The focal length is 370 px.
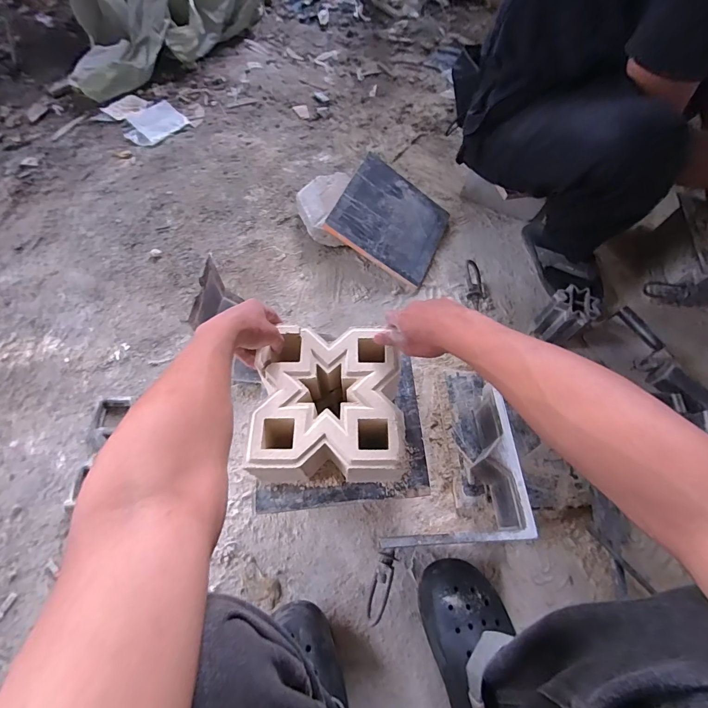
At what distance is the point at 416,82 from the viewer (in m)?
1.254

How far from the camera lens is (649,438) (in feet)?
0.701

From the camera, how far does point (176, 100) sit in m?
1.145

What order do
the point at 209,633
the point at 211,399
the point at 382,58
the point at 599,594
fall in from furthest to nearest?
the point at 382,58
the point at 599,594
the point at 211,399
the point at 209,633

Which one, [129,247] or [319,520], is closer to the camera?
[319,520]

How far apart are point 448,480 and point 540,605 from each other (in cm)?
22.8

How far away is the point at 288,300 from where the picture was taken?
0.814m

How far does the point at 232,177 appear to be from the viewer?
0.970 meters

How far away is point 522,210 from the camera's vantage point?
946mm

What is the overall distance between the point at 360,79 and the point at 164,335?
3.561ft

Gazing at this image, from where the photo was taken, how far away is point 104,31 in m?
1.147

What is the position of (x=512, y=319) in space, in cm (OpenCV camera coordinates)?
(35.0, -7.5, 81.9)

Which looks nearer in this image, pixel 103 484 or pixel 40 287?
pixel 103 484

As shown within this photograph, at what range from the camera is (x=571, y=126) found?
19.98 inches

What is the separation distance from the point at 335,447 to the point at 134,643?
0.321 metres

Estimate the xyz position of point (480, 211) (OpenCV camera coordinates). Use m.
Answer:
(0.326, -0.368, 0.957)

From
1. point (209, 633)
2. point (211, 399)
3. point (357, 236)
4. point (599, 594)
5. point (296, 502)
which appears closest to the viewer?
point (209, 633)

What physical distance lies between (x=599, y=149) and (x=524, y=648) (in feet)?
1.923

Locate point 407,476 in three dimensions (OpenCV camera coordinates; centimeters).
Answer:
(7.9, 17.8, 53.9)

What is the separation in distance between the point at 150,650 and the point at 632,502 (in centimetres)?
26.5

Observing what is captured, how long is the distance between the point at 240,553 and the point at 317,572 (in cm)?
12.9

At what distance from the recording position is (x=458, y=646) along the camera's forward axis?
1.607ft
